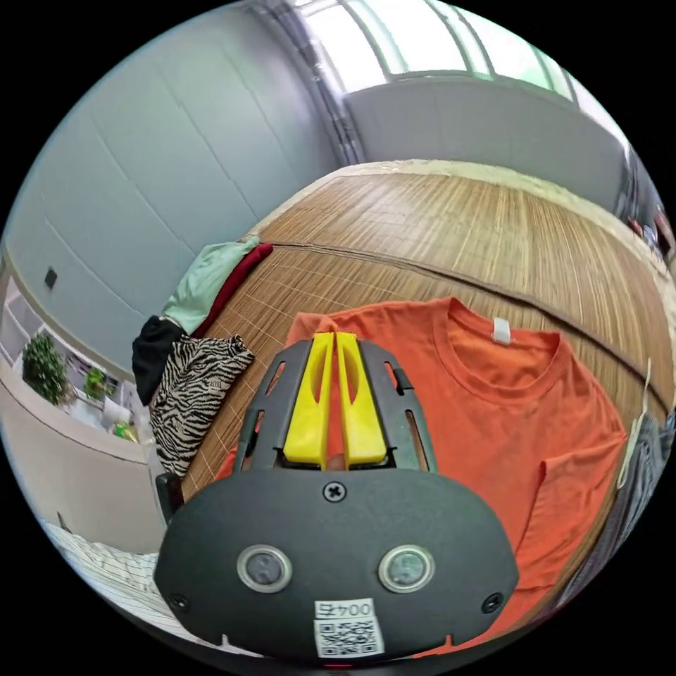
[request] I want to know how far the surface at x=474, y=410 is from the surface at x=189, y=310. Answer in cm.
[reply] 73.2
[request] need distance the surface at x=191, y=272 to the surface at x=381, y=410
Answer in cm.
[reply] 79.1
[request] Please identify which of the surface at x=272, y=196 and the surface at x=381, y=410 is nearest the camera.
[reply] surface at x=381, y=410
